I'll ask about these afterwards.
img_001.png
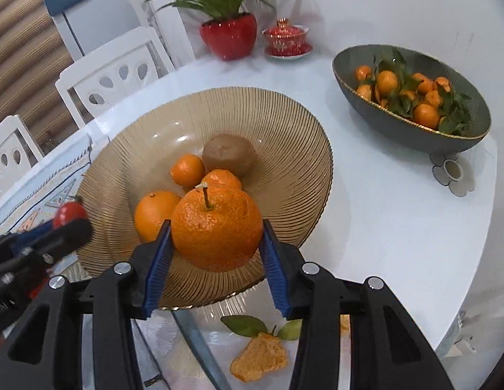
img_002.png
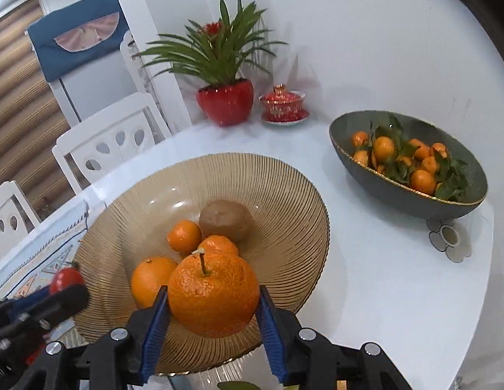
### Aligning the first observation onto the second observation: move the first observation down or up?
Down

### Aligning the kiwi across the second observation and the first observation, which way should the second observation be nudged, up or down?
Up

